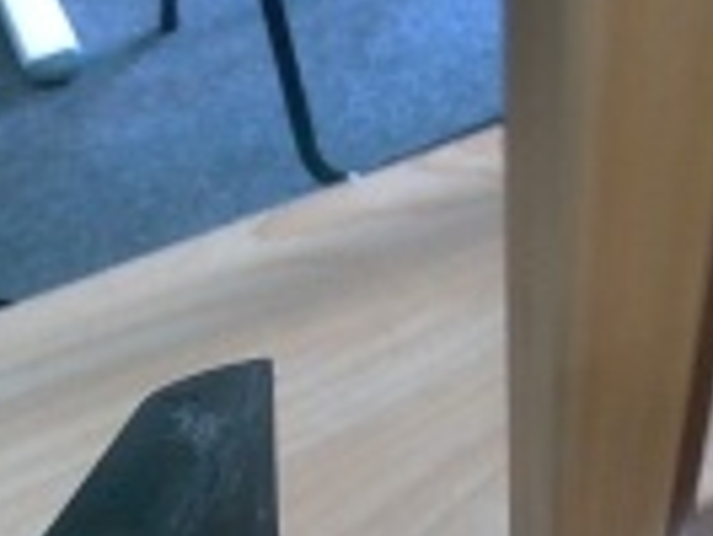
Of the spot at pixel x=184, y=206 and the spot at pixel x=597, y=211, the one nearer the lens is the spot at pixel x=597, y=211.
The estimated depth of the spot at pixel x=372, y=308 from the camera is 1.1 ft.
The picture puts the spot at pixel x=329, y=479 at a depth of 1.0 ft.
Measured from the camera, the closer of the spot at pixel x=415, y=147 and the spot at pixel x=2, y=24 is the spot at pixel x=415, y=147.
